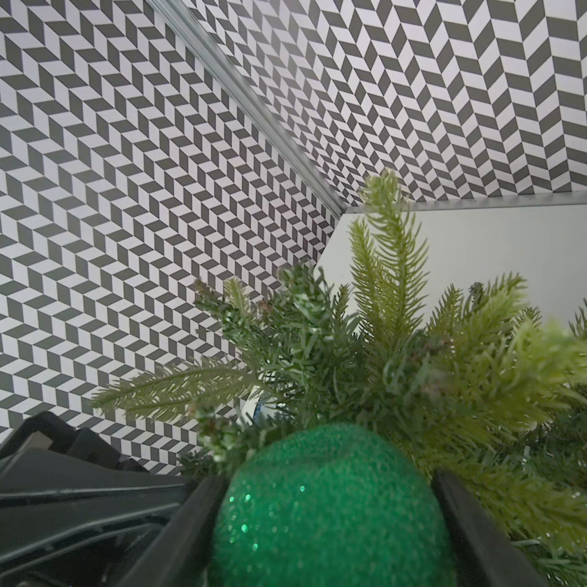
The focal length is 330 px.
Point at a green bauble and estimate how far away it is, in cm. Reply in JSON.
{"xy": [329, 508], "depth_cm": 6.7}
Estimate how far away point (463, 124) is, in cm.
46.6
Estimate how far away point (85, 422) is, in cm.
61.5
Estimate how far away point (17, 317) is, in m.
0.526
